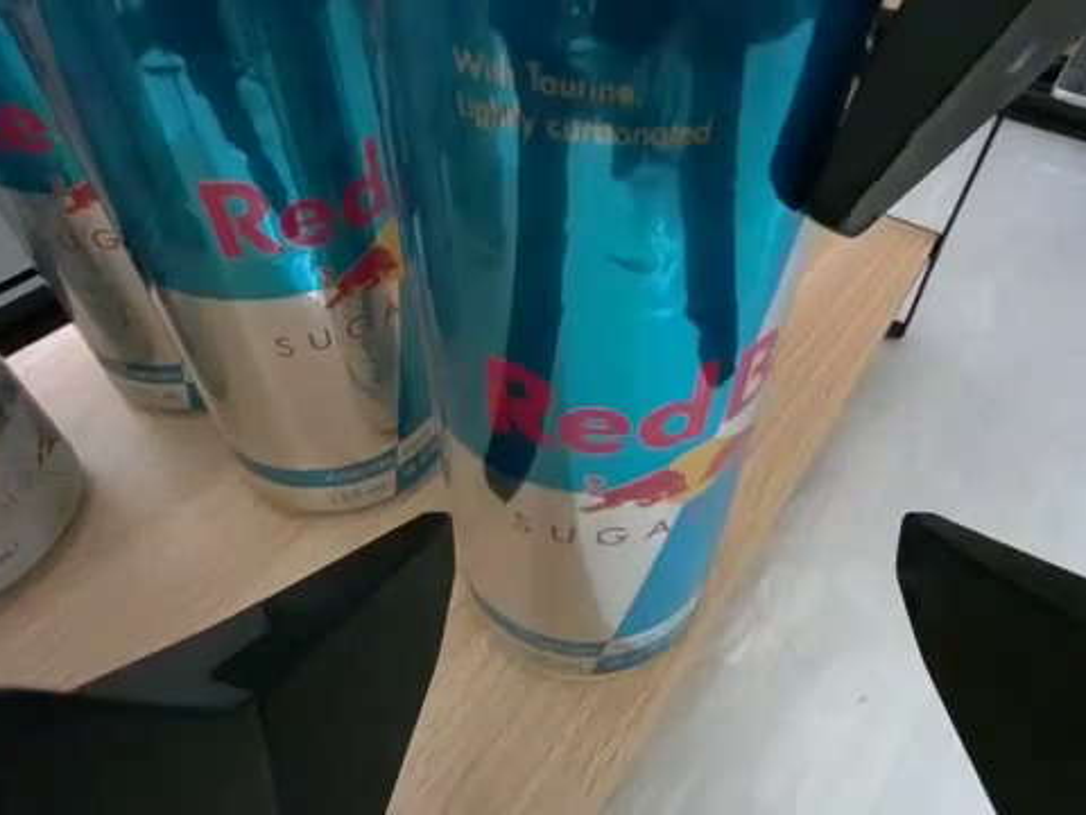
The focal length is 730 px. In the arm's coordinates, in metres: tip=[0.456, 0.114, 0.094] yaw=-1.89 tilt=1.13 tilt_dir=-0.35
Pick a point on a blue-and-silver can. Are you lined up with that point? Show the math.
Blue-and-silver can: pixel (207, 91)
Where the gripper would land if lowered vertically: (671, 542)
Gap right in the image ≈ -0.065 m
Gap up in the image ≈ 0.030 m
Image right, in the arm's axes = (cos(yaw), sin(yaw)) = (cos(-1.89), sin(-1.89)) = (-0.314, -0.949)
Image up, in the arm's axes = (-sin(yaw), cos(yaw)) = (0.949, -0.314)
Move = gap right × image right + gap up × image up = -0.065 × (-0.314, -0.949) + 0.030 × (0.949, -0.314) = (0.049, 0.052) m
New position = tip + move = (0.456, 0.114) + (0.049, 0.052) = (0.505, 0.166) m
Length of the move = √(0.049² + 0.052²) = 0.071 m
Lined up (within 0.02 m)? 0.071 ≥ 0.02, so no
